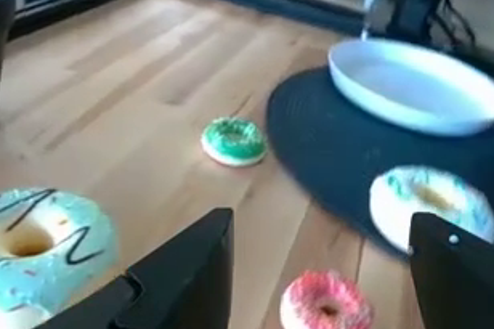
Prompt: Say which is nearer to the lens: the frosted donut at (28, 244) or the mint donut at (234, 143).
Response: the frosted donut

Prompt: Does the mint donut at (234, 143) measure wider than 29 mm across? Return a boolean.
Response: true

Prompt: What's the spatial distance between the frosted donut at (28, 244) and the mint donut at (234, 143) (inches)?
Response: 6.6 in

